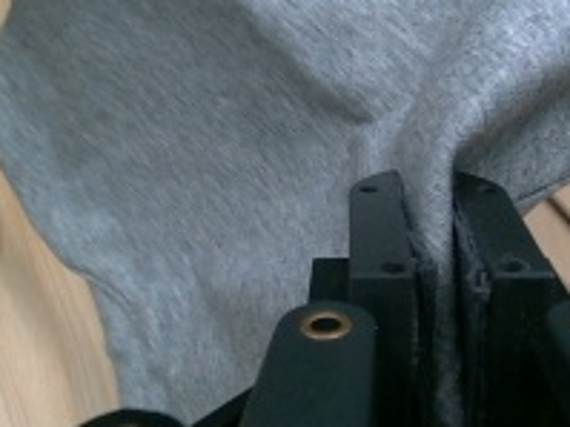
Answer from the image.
Tell me if pixel x=431, y=176 is nearer to the camera than 40 millimeters. True or false? -> False.
If I'm looking through this camera, how far away is pixel x=545, y=302 in mm? Leave out the unit. -> 73
Range to pixel x=247, y=305 in mm? Leave out the unit. -> 180
Camera-to-pixel x=405, y=32 range in mm? Leave out the unit. -> 146
